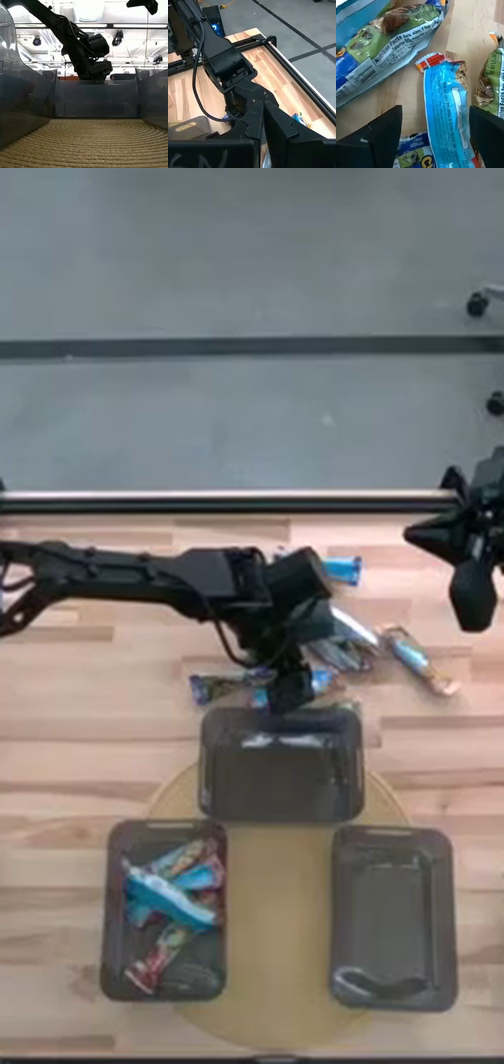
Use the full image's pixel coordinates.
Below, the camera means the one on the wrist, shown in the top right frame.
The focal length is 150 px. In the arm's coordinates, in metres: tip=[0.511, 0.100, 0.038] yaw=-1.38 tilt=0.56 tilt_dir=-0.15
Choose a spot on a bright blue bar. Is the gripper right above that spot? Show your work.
Bright blue bar: pixel (445, 105)
Going straight down, the gripper lands at: (436, 111)
Offset right in the image: about 0.005 m
Offset up in the image: about 0.004 m
Image right, in the arm's axes = (cos(yaw), sin(yaw)) = (cos(-1.38), sin(-1.38)) = (0.190, -0.982)
Image up, in the arm's axes = (-sin(yaw), cos(yaw)) = (0.982, 0.190)
Move = offset right * image right + offset up * image up = 0.005 * (0.190, -0.982) + 0.004 * (0.982, 0.190) = (0.005, -0.004) m
Target = tip + move = (0.511, 0.100) + (0.005, -0.004) = (0.516, 0.096) m
Length of the move = sqrt(0.005^2 + (-0.004)^2) = 0.006 m
Lined up (within 0.02 m)? 0.006 < 0.02, so yes
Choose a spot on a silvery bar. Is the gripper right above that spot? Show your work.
Silvery bar: pixel (502, 88)
Going straight down, the gripper lands at: (436, 111)
Offset right in the image: about 0.053 m
Offset up in the image: about 0.017 m
Image right, in the arm's axes = (cos(yaw), sin(yaw)) = (cos(-1.38), sin(-1.38)) = (0.190, -0.982)
Image up, in the arm's axes = (-sin(yaw), cos(yaw)) = (0.982, 0.190)
Move = offset right * image right + offset up * image up = 0.053 * (0.190, -0.982) + 0.017 * (0.982, 0.190) = (0.027, -0.049) m
Target = tip + move = (0.511, 0.100) + (0.027, -0.049) = (0.538, 0.051) m
Length of the move = sqrt(0.027^2 + (-0.049)^2) = 0.056 m
Lined up (within 0.02 m)? 0.056 >= 0.02, so no
